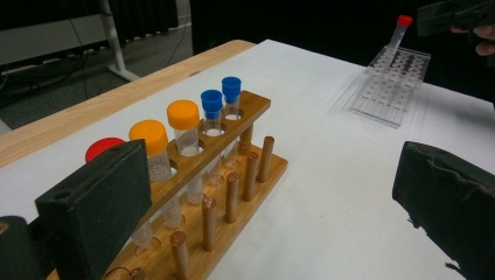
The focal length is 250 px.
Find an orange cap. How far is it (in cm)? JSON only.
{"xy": [148, 131], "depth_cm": 14.7}
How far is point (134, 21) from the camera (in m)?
2.170
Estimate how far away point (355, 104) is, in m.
0.441
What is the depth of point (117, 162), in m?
0.071
